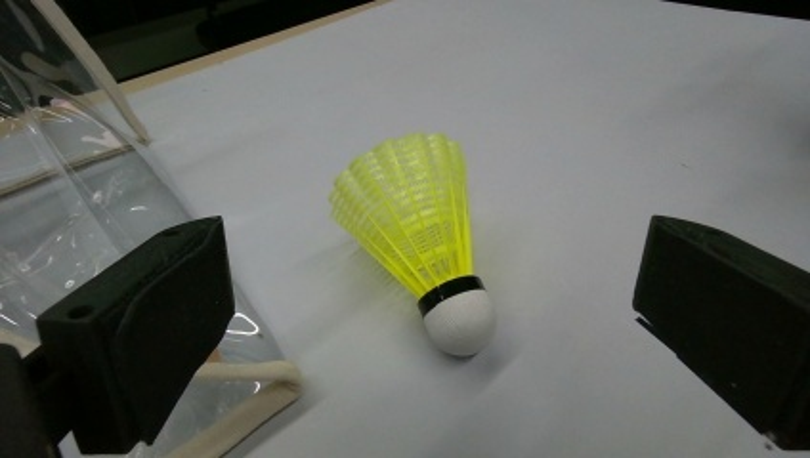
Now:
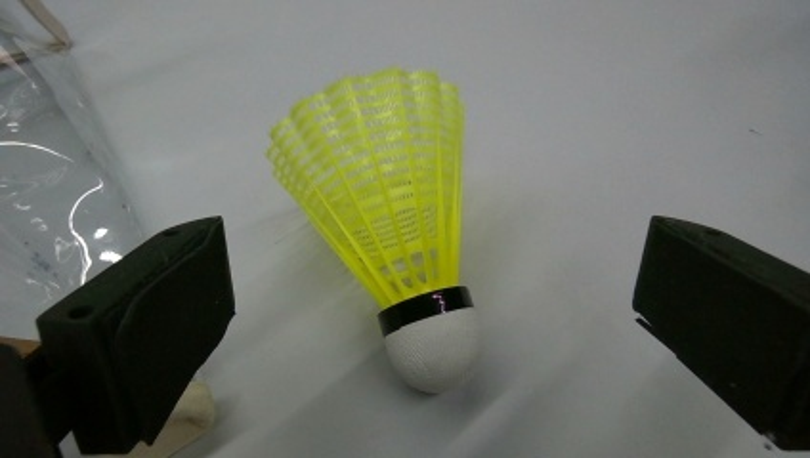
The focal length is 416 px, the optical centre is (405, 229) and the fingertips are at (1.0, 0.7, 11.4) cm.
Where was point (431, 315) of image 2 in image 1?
[456, 294]
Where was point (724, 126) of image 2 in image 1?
[663, 164]
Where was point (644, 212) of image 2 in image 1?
[608, 228]
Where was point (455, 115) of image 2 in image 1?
[460, 162]
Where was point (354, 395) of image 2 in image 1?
[404, 367]
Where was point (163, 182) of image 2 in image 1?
[239, 232]
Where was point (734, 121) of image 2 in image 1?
[670, 159]
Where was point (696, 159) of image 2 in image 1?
[643, 188]
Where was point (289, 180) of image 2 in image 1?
[346, 214]
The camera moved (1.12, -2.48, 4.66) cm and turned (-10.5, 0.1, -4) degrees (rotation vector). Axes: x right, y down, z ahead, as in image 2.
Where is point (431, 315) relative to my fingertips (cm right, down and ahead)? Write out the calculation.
Same point in image 1: (456, 294)
Lens distortion: small
Without the rotation = (456, 294) rotated by (10.5, -0.1, 4) degrees = (453, 221)
Disparity in y = 221 - 315 = -94 px
Pixels from centre = 221 - 229 = -8 px
Depth = (focal length · move down - pixels from centre · move ahead) / disparity = (416 · (-2.48) - (-8) · 4.66) / (-94) = (-1031.68 - (-37.28)) / (-94) = -994.4 / (-94) = 10.6 cm
Right of the camera = (x - centre x) · depth / focal length = (431 - 405) · 10.6 / 416 = 0.7 cm
Down from the camera = (y - centre y) · depth / focal length = (315 - 229) · 10.6 / 416 = 2.2 cm
From the fingertips = (right, down, depth) - fingertips = (0.7, 2.2, 10.6) - (1.0, 0.7, 11.4) = (-0.3, 1.5, -0.8) cm
Between the fingers? maybe
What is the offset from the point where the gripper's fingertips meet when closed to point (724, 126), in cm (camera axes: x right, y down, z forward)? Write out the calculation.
Same point in image 1: (663, 164)
Lens distortion: small
Without the rotation = (663, 164) rotated by (10.5, -0.1, 4) degrees = (680, 102)
Disparity in x = 680 - 724 = -44 px
Pixels from centre = 680 - 405 = 275 px
Depth = (focal length · move right - pixels from centre · move ahead) / disparity = (416 · 1.12 - 275 · 4.66) / (-44) = (465.92 - 1281.5) / (-44) = -815.58 / (-44) = 18.5 cm
Right of the camera ≈ 14.4 cm
Down from the camera ≈ -4.6 cm
From the fingertips = (right, down, depth) - fingertips = (14.4, -4.6, 18.5) - (1.0, 0.7, 11.4) = (13.4, -5.3, 7.1) cm
Between the fingers? no
